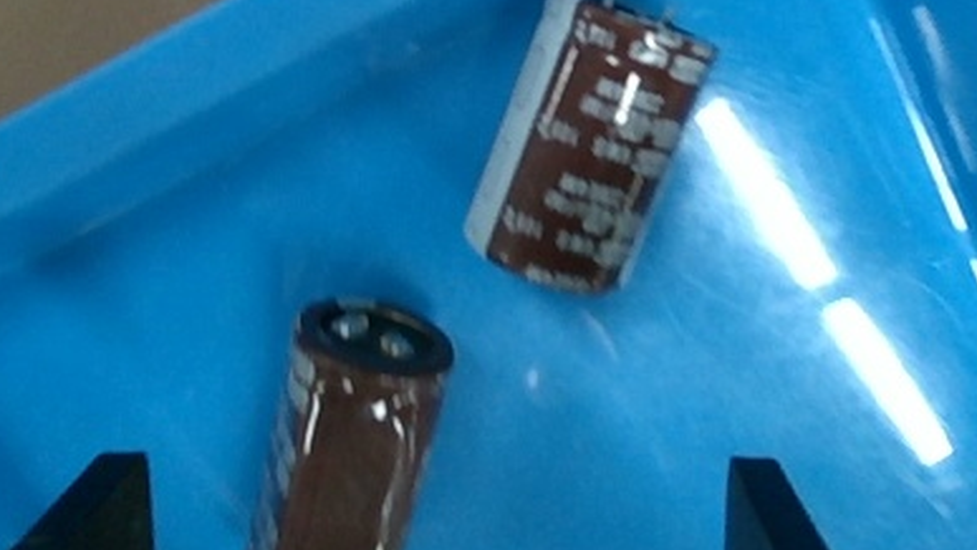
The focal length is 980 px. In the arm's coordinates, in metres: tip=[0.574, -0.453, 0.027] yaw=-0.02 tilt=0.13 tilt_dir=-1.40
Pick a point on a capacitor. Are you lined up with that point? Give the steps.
Capacitor: pixel (344, 475)
Where the gripper would land: (444, 423)
Gap right in the picture ≈ -0.016 m
Gap up in the picture ≈ 0.007 m, after correcting for the viewing angle (in raw pixels, the point is below the landing spot)
Picture right, in the arm's axes = (cos(yaw), sin(yaw)) = (cos(-0.02), sin(-0.02)) = (1.000, -0.020)
Picture up, in the arm's axes = (-sin(yaw), cos(yaw)) = (0.020, 1.000)
Move = gap right × picture right + gap up × picture up = -0.016 × (1.000, -0.020) + 0.007 × (0.020, 1.000) = (-0.016, 0.007) m
Target = tip + move = (0.574, -0.453) + (-0.016, 0.007) = (0.558, -0.446) m
Length of the move = √((-0.016)² + 0.007²) = 0.017 m
Lined up (within 0.02 m)? 0.017 < 0.02, so yes
